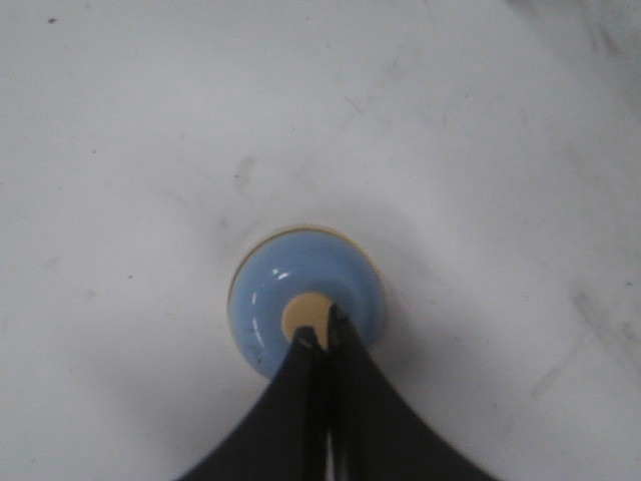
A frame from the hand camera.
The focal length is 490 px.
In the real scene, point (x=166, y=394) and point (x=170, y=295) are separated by 4 centimeters, point to point.
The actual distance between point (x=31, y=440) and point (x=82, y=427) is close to 2 centimeters.
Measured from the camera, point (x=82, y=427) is 20 centimeters away.
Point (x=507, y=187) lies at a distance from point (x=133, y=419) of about 18 centimeters.
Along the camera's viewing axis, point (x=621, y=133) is 22 centimeters out.
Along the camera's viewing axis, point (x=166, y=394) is 20 centimeters out.
